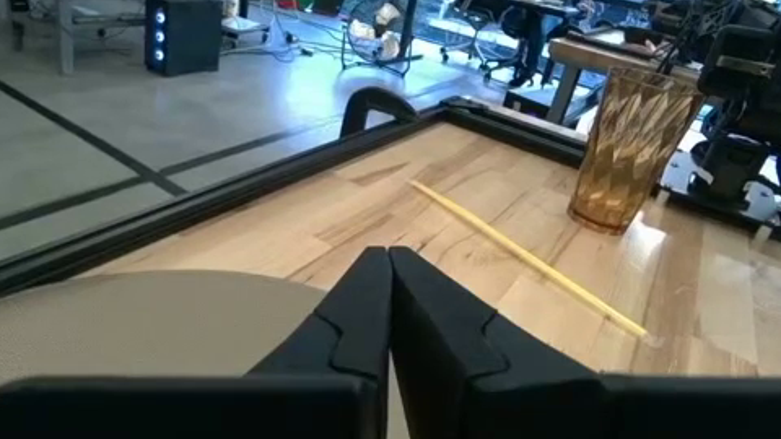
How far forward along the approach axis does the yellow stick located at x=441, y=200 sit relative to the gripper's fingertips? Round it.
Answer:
Roughly 41 cm.
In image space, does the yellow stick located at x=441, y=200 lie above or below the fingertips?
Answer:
Above.
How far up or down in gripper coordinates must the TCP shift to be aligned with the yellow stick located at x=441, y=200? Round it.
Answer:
15 cm down.
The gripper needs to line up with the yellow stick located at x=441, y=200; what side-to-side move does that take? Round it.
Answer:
9 cm right.
